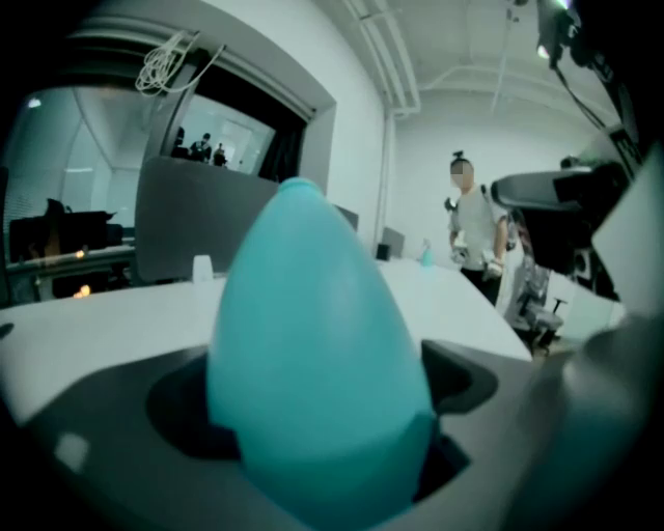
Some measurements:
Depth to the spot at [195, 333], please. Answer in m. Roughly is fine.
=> 0.13 metres
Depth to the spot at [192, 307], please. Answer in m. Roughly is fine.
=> 0.18 metres
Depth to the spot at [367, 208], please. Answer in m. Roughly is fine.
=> 1.45 metres
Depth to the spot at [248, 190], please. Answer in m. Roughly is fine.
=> 0.32 metres
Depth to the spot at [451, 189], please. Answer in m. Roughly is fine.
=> 1.49 metres
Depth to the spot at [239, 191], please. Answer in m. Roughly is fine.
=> 0.31 metres
